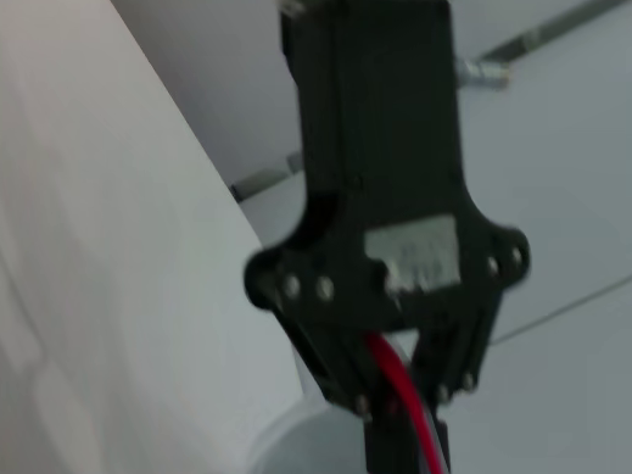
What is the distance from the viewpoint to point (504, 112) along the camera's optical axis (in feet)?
2.849

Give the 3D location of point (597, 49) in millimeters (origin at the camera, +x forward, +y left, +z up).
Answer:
(886, -338, 226)

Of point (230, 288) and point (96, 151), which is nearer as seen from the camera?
point (96, 151)

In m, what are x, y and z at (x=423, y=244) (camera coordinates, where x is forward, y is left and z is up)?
(0.224, -0.033, -0.002)

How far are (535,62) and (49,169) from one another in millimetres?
705

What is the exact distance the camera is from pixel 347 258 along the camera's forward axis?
216 millimetres

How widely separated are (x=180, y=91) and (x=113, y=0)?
13.1cm

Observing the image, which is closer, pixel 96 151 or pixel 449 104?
pixel 449 104

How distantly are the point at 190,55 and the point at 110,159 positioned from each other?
1.272ft

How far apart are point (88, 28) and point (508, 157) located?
1.519 feet

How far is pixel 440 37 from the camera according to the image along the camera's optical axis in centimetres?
21.8

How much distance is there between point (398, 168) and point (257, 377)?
383 millimetres

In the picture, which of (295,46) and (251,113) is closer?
(295,46)

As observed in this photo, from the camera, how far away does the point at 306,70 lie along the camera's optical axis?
8.77 inches

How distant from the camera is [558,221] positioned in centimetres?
73.1

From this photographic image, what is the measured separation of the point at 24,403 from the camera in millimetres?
247

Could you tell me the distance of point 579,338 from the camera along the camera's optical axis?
638 mm

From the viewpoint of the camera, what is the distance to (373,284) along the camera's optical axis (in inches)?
8.66

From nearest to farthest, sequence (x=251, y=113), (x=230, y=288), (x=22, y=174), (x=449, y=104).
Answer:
(x=449, y=104), (x=22, y=174), (x=230, y=288), (x=251, y=113)

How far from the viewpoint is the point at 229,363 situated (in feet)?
1.674

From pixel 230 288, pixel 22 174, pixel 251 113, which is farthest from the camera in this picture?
pixel 251 113

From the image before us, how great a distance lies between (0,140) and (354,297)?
190mm

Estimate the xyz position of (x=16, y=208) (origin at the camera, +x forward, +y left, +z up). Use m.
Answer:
(0.306, 0.123, 0.012)
